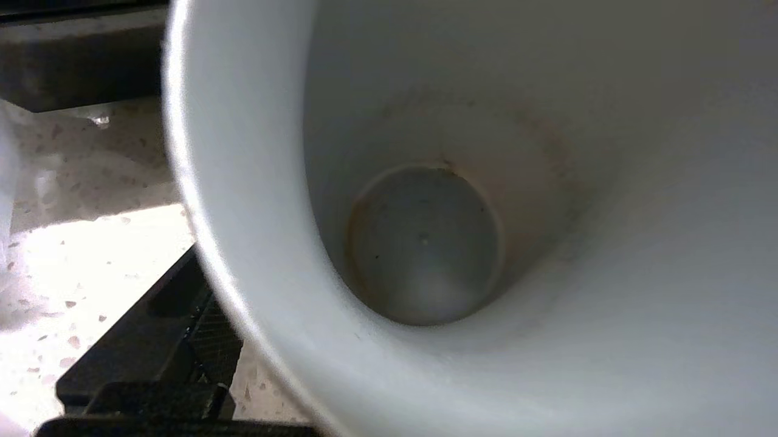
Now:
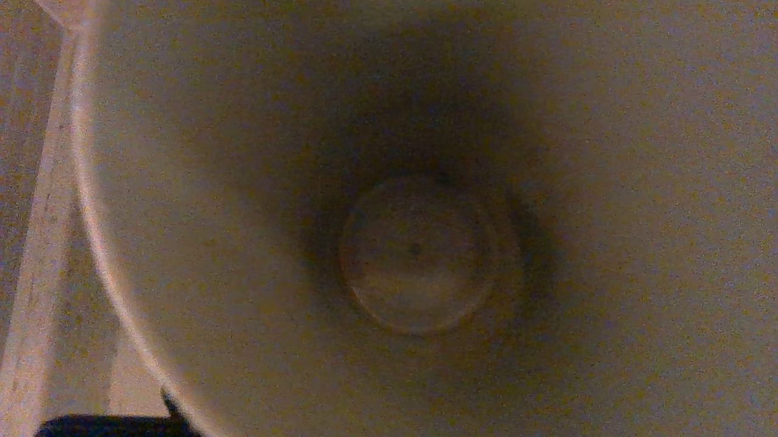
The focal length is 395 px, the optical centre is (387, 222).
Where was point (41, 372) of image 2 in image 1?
out of view
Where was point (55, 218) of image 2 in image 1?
out of view
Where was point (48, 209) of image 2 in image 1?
out of view
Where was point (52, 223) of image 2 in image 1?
out of view
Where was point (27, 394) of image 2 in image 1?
out of view
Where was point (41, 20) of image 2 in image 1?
out of view
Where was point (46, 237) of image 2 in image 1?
out of view
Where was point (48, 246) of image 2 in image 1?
out of view
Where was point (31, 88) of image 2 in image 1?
out of view
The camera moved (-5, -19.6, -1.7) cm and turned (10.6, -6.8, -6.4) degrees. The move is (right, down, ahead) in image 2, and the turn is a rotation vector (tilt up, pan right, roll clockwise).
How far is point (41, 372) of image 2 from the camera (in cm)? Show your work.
Match in image 1: out of view, so can't triangulate
Depth by eye: about 17.3 cm
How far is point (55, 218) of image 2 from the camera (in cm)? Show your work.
Match in image 1: out of view, so can't triangulate
Depth by eye: about 19.3 cm
